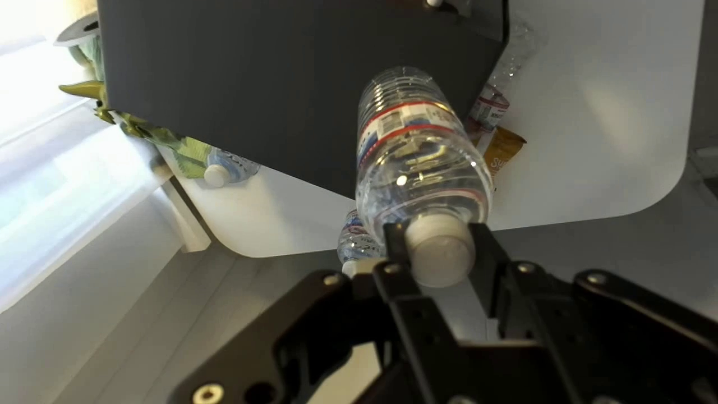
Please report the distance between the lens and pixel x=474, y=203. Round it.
7 in from the camera.

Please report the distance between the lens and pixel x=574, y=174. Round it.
23 in from the camera.

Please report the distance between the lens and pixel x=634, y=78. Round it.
19 in from the camera.

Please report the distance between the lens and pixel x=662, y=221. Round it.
36 in from the camera.

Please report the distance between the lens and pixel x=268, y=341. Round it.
4 in from the camera.

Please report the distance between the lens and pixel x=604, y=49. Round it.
19 in from the camera.

